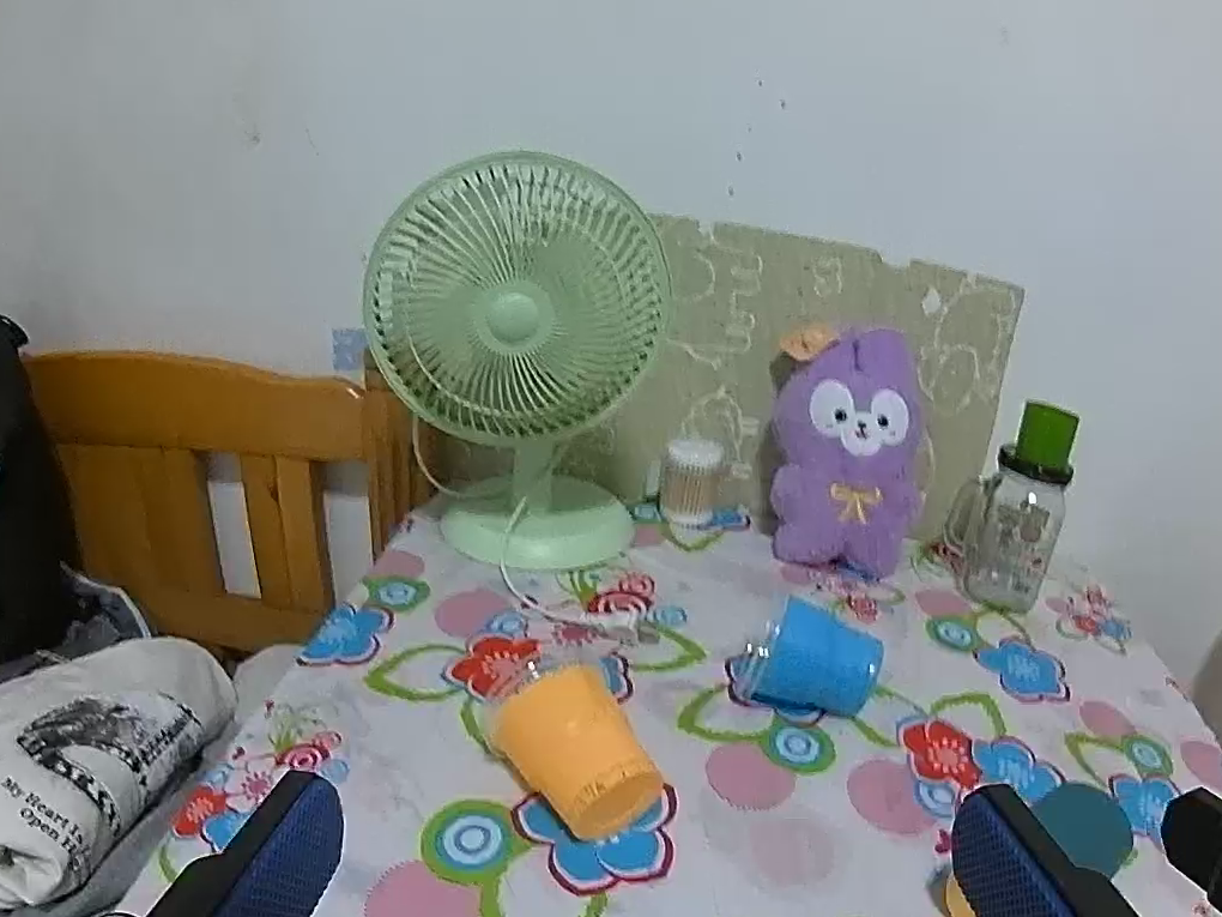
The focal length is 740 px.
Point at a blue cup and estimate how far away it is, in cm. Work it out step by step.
Position in the image: (811, 658)
Edge pixels: (796, 709), (829, 612)
Span in pixels = √((829 - 796)² + (709 - 612)²) = 102 px
Actual span ≈ 6.5 cm
Depth = focal length × actual span / span in pixels = 740 × 6.5 / 102 = 47.2 cm
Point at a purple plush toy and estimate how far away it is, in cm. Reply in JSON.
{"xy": [845, 495], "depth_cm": 62.4}
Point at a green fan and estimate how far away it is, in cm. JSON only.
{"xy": [518, 284], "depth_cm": 45.7}
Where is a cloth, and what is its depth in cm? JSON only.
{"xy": [46, 782], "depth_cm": 37.8}
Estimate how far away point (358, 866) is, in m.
0.322
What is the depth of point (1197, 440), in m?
0.666
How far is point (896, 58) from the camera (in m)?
0.533
